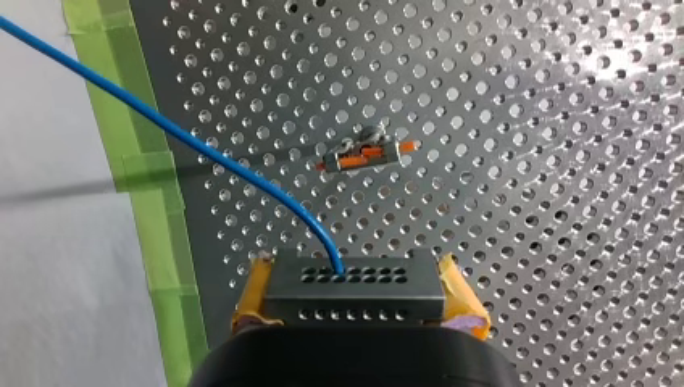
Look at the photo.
What's the camera's distance to the spot at (481, 45)?
33.4 cm

What's the camera's distance to the spot at (465, 74)?
34.2 cm

What's the camera's distance to the green tape at (152, 184)?
37.5 cm

What's the camera's distance to the orange-levered clip at (367, 157)?
19.6 cm

